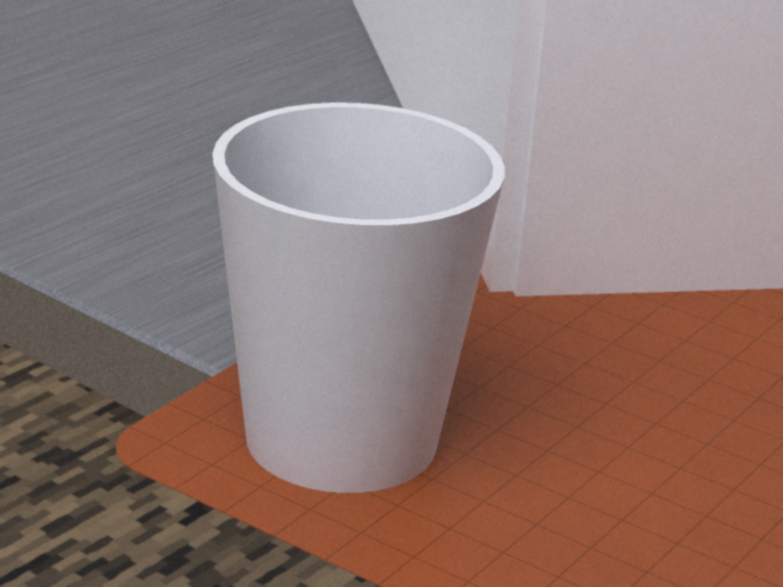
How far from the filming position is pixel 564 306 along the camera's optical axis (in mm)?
662

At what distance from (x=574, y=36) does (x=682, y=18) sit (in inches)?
1.34

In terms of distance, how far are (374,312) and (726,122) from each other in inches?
6.94

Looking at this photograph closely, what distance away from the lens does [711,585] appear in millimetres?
532

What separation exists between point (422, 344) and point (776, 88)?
0.575ft

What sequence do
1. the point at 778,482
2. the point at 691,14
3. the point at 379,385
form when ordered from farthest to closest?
the point at 691,14 > the point at 778,482 > the point at 379,385

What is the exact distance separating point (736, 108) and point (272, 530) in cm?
21.2

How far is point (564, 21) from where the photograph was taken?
2.044 feet

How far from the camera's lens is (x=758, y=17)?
0.634m

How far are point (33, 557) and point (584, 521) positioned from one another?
152.7 centimetres

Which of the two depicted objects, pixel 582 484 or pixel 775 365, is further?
pixel 775 365

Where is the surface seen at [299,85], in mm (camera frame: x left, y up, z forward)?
(36, 81, 811)

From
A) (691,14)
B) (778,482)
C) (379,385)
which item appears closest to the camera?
(379,385)

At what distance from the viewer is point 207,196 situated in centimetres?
71.7

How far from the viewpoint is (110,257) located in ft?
2.204

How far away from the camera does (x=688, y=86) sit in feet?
2.104

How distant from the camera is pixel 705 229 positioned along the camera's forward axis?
66.7cm

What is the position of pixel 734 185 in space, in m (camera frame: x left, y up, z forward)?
(-0.110, 0.035, 0.661)

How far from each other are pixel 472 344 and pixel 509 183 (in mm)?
54

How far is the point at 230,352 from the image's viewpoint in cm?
62.3

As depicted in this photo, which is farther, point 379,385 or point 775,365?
point 775,365

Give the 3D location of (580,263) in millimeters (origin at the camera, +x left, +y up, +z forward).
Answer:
(-61, 10, 665)
